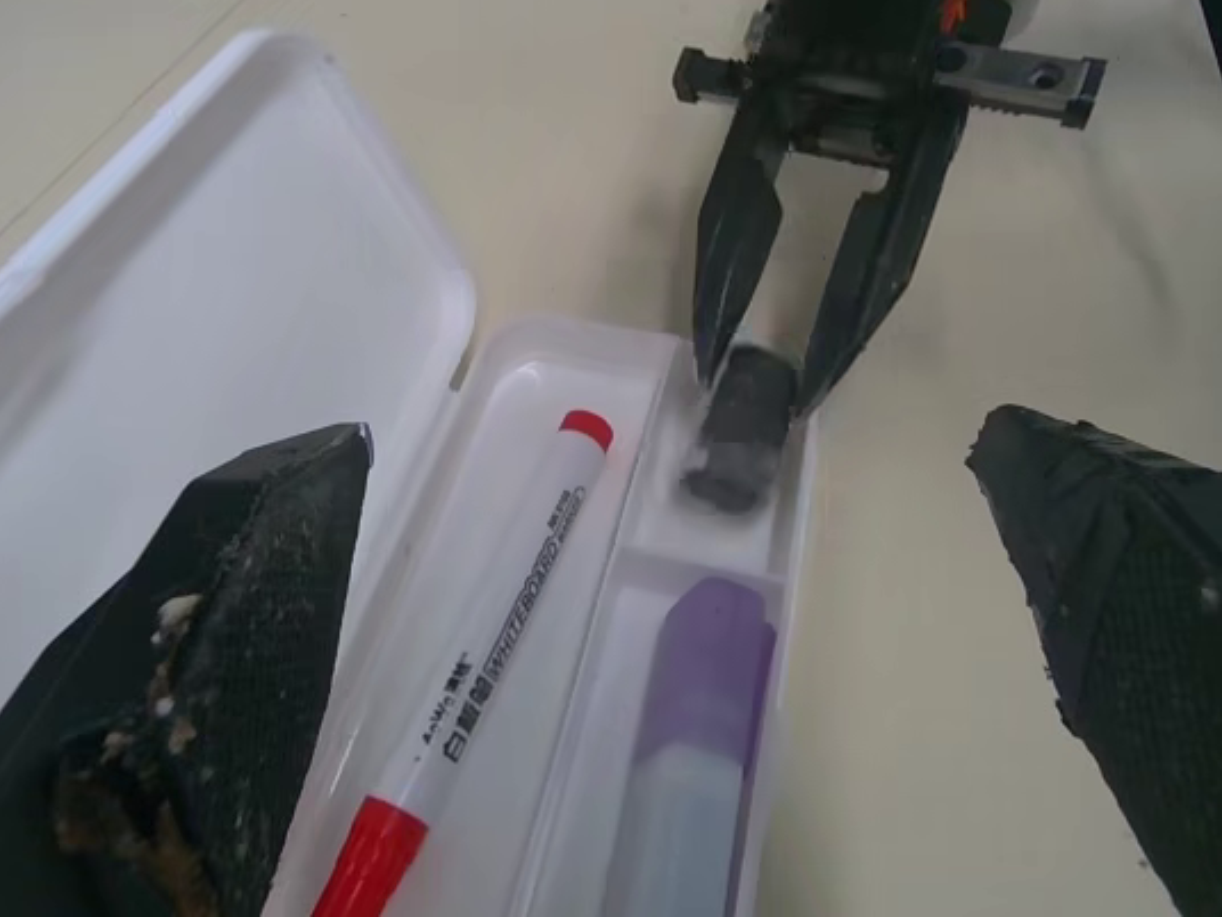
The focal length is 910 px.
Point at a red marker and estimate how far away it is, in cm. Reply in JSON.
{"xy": [402, 808], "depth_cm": 17.1}
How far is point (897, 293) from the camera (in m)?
0.20
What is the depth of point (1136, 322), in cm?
25.5
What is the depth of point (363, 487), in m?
0.10
